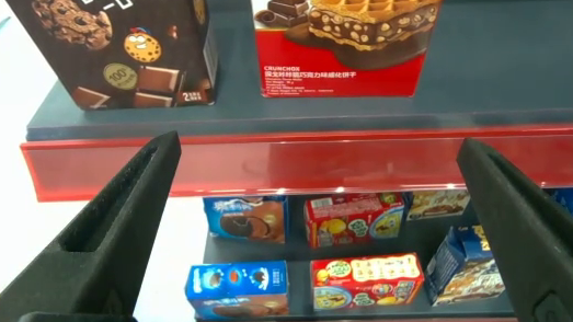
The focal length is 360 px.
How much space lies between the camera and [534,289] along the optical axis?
8.6 cm

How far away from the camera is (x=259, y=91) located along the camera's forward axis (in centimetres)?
23.3

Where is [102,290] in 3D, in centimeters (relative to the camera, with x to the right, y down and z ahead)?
(-4.0, 2.8, 7.6)

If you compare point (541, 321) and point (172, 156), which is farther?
point (172, 156)

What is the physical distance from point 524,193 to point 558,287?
0.094 feet

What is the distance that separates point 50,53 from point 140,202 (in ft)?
0.495

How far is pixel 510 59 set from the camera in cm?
24.8

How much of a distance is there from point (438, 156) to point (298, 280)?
0.373m

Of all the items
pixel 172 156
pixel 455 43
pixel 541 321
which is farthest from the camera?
pixel 455 43

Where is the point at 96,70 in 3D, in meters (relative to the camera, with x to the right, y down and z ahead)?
(-0.108, -0.052, 0.206)

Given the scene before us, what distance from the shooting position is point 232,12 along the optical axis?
295 mm

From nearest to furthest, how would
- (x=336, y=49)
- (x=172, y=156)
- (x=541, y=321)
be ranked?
(x=541, y=321), (x=172, y=156), (x=336, y=49)

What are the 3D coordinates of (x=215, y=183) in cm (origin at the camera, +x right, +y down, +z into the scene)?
(-4.5, 1.4, 22.9)

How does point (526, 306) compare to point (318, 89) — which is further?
point (318, 89)

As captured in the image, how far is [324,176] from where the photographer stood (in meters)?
0.225

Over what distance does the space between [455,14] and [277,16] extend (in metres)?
0.178

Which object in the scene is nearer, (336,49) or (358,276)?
(336,49)

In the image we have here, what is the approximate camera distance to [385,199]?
51.7cm

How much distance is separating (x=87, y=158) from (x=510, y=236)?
0.727 feet

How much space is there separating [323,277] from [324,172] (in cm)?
28.4

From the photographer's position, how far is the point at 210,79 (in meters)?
0.220

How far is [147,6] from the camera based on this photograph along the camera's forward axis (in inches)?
7.01

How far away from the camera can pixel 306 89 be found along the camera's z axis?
22.2cm
